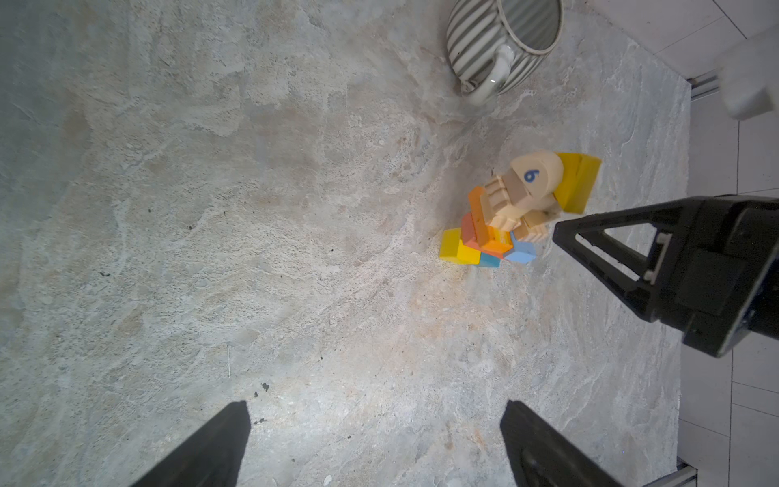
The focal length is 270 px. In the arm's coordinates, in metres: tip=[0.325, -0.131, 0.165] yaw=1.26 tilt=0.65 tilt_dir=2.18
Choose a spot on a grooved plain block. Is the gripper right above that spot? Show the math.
Grooved plain block: at (572, 193)
Going straight down, the gripper lands at: (297, 329)
Offset right in the picture ≈ 0.184 m
Offset up in the picture ≈ 0.102 m
Picture right, in the arm's axes = (cos(yaw), sin(yaw)) = (cos(1.26), sin(1.26)) = (0.306, 0.952)
Picture up, in the arm's axes = (-sin(yaw), cos(yaw)) = (-0.952, 0.306)
Move = offset right × picture right + offset up × picture up = 0.184 × (0.306, 0.952) + 0.102 × (-0.952, 0.306) = (-0.041, 0.206) m
Goal = tip + move = (0.325, -0.131) + (-0.041, 0.206) = (0.284, 0.075) m
Distance to move = √((-0.041)² + 0.206²) = 0.210 m
Lined up (within 0.02 m)? 0.210 ≥ 0.02, so no
